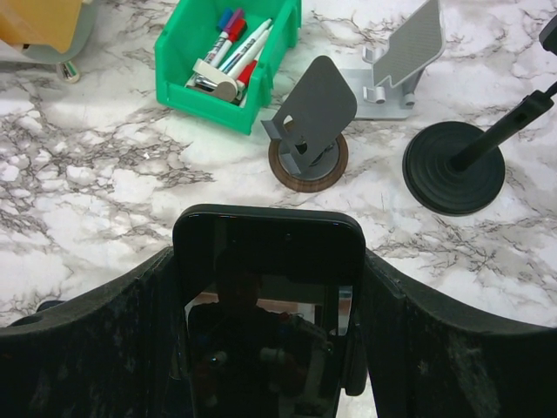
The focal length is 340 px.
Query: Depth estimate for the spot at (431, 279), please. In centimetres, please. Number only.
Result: 37.3
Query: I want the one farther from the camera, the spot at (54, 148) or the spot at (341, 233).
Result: spot at (54, 148)
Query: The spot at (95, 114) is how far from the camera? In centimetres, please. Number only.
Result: 43.0
